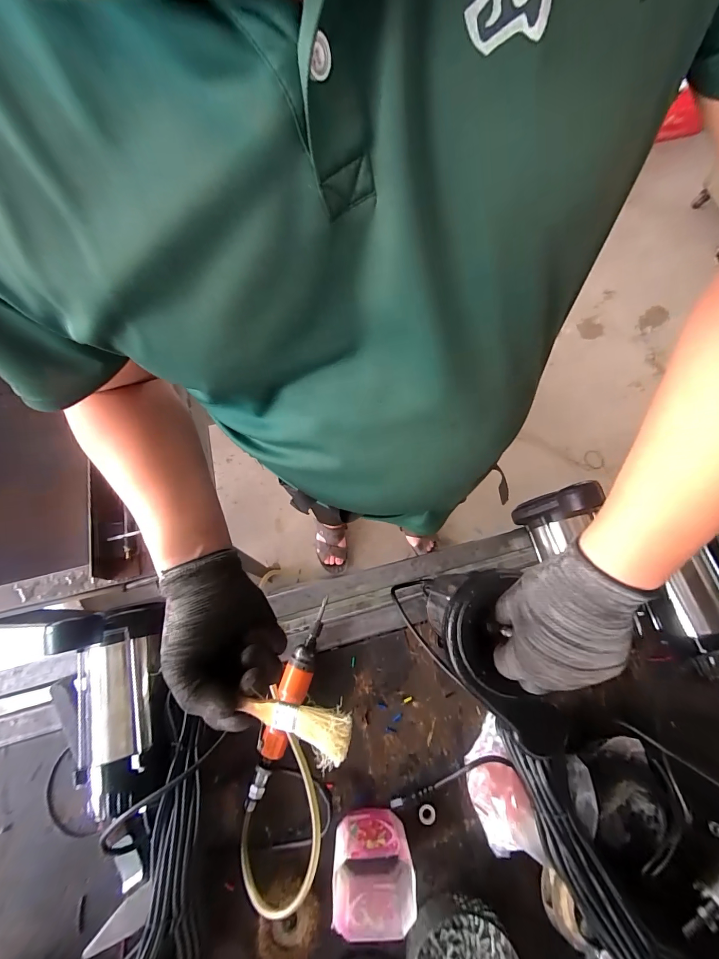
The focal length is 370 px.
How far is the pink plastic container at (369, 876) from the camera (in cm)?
45.3
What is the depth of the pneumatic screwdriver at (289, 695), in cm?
53.3
